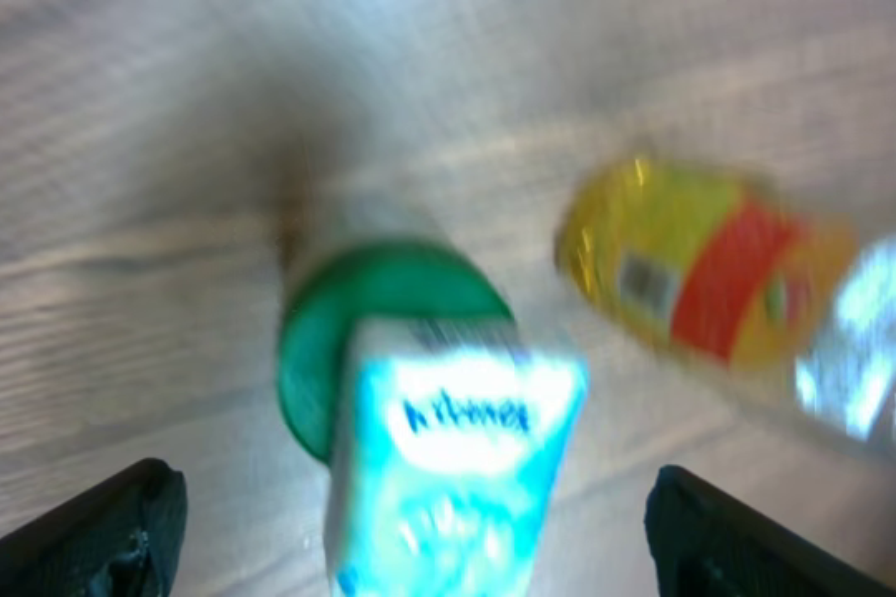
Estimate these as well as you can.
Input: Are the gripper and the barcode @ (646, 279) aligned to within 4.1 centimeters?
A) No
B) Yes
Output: A
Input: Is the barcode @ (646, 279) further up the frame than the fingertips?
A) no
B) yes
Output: B
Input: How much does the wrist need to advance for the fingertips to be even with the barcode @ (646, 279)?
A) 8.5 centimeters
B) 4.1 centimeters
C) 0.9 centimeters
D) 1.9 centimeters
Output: A
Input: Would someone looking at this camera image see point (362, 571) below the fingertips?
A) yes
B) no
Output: A
